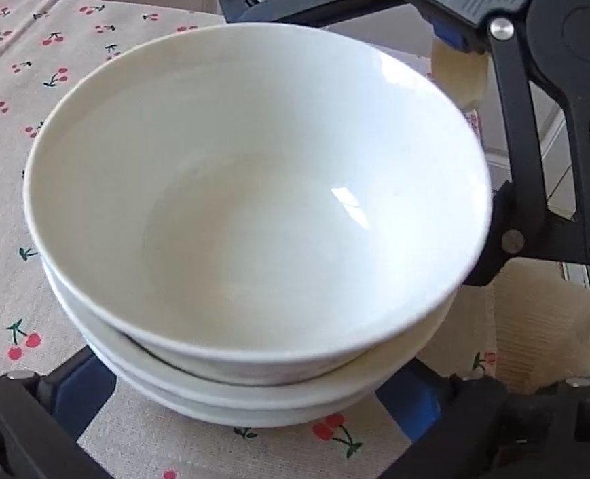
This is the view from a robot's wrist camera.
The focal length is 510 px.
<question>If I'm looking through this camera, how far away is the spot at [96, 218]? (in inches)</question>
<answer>4.9</answer>
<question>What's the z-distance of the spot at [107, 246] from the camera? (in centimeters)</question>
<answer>12.5</answer>
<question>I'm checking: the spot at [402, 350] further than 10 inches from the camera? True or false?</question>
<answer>false</answer>
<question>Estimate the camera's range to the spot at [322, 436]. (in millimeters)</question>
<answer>166</answer>
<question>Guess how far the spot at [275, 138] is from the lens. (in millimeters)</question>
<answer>156</answer>
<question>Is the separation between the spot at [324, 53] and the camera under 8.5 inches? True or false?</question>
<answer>true</answer>
